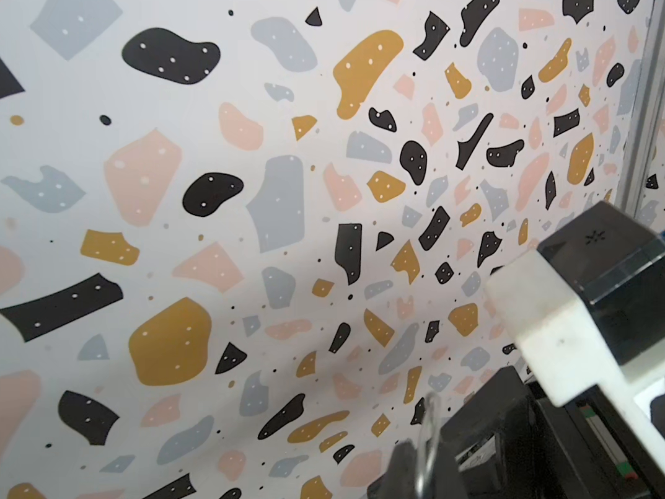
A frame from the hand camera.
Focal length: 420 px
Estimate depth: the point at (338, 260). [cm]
approximately 37.8 centimetres
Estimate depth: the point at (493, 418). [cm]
approximately 15.5 centimetres
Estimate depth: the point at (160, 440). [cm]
approximately 35.7 centimetres
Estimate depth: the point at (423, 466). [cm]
approximately 8.7 centimetres
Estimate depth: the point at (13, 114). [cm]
approximately 24.3 centimetres
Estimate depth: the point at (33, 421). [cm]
approximately 30.6 centimetres
